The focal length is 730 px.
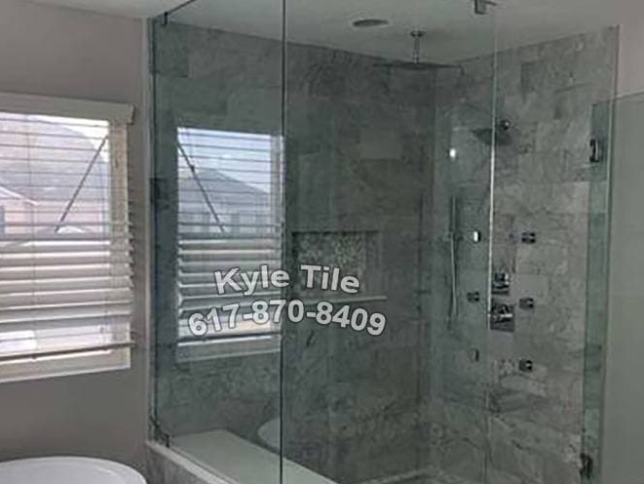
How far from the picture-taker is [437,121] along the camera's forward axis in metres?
4.06

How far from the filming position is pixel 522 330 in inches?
163

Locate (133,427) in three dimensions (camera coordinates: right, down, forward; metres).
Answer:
(-0.94, 0.93, 3.60)

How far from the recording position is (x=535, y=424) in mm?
4079

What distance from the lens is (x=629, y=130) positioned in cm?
364

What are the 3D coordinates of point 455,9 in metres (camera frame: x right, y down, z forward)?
(0.60, -1.05, 3.40)

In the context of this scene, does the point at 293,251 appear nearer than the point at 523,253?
Yes

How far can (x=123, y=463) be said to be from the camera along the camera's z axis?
3568 millimetres

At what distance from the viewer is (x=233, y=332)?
3501 millimetres

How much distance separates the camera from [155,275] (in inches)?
143

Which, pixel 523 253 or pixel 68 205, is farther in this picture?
pixel 523 253

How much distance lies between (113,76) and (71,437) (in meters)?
1.73

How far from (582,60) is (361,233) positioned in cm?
142

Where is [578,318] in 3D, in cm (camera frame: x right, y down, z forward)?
(134, 40, 389)

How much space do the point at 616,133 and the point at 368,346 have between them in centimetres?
165

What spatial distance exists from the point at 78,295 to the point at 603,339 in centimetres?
261

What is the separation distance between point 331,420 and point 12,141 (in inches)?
80.5

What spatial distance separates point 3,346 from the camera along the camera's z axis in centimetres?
322

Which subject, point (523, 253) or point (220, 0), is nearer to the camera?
point (220, 0)

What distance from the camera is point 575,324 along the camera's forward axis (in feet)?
12.8

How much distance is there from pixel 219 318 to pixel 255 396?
42cm
